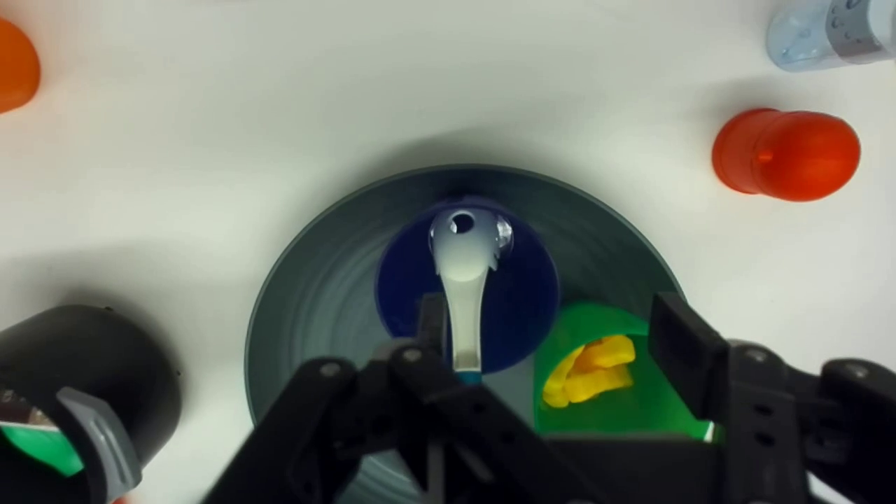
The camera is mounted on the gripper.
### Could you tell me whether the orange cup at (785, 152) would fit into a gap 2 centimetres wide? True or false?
False.

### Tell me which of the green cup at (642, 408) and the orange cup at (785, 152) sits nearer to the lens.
The orange cup.

